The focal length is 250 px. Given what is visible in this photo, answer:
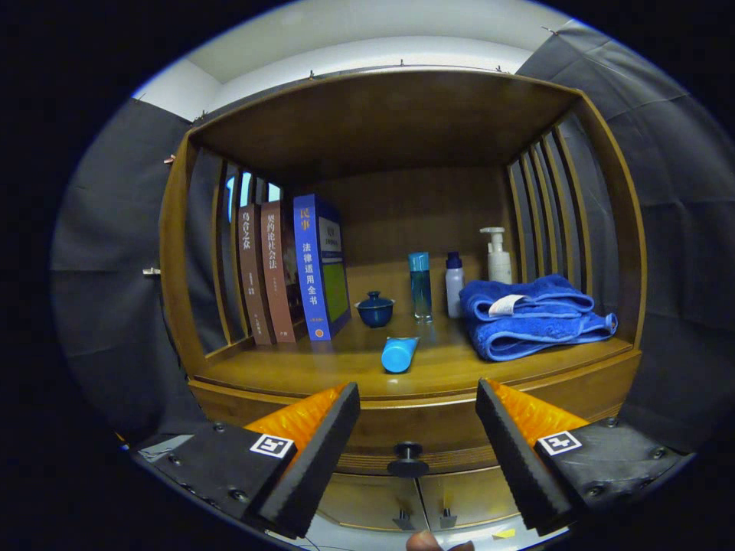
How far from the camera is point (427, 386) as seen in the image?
0.198 metres

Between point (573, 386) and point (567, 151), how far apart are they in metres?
0.365

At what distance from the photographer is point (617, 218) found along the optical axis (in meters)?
0.165

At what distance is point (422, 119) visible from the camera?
0.967ft

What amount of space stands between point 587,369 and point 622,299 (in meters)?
0.108

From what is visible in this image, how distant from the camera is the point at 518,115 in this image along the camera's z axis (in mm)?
245

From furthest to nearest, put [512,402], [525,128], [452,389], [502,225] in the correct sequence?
[502,225] → [525,128] → [452,389] → [512,402]

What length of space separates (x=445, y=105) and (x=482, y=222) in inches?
12.60

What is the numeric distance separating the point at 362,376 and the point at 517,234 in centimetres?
45.7

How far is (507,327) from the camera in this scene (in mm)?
215

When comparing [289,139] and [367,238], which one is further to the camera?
[367,238]

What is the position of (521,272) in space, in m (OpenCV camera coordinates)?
(0.326, -0.012, 0.462)

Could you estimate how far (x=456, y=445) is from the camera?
166 mm

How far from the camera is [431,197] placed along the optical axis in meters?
0.517

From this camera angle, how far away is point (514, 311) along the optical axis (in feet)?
0.761

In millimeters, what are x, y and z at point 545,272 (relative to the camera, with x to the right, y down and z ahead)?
(312, -10, 364)

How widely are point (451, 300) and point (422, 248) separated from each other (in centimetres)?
15.4

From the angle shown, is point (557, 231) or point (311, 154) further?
point (311, 154)

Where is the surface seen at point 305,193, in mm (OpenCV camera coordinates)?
(-156, -224, 569)

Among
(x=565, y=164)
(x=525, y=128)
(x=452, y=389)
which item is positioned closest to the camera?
(x=452, y=389)

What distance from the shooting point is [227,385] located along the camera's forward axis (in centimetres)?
23.1

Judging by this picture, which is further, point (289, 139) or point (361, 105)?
point (289, 139)

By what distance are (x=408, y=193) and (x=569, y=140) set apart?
0.790 metres
